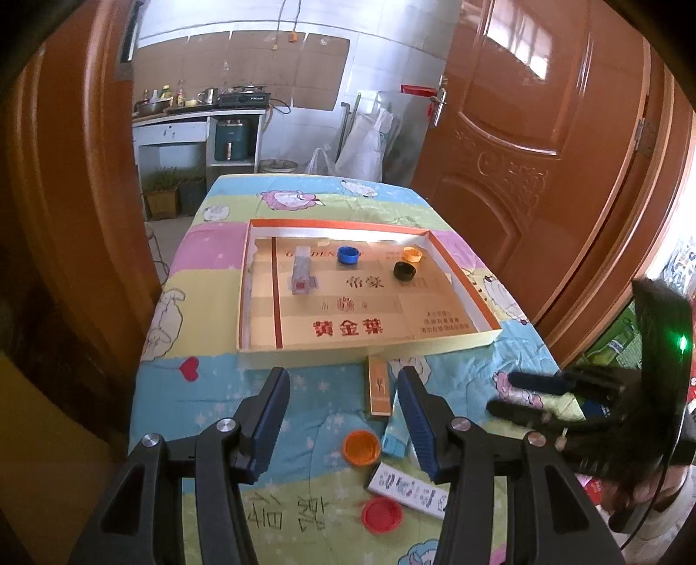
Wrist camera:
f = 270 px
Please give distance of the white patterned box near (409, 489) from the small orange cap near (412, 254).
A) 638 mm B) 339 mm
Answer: B
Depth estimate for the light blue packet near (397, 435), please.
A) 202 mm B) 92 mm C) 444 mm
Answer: A
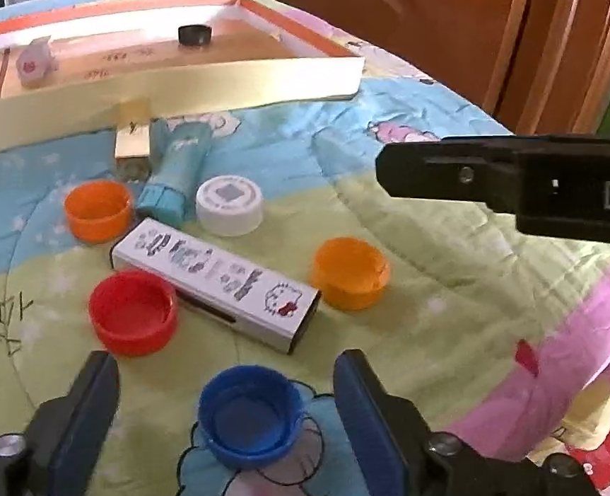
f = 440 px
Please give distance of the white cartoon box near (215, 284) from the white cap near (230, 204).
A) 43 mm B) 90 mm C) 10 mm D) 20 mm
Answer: A
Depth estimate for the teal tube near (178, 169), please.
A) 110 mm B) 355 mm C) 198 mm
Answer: C
